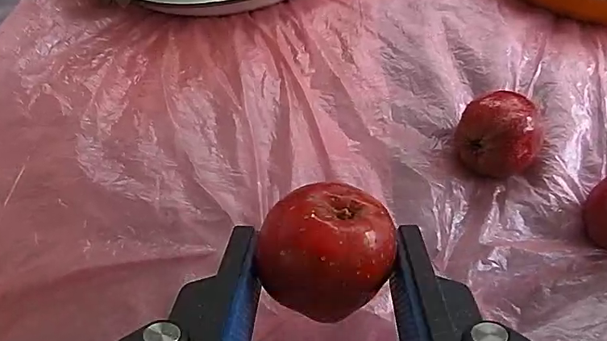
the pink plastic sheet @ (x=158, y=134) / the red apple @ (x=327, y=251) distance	11.3 centimeters
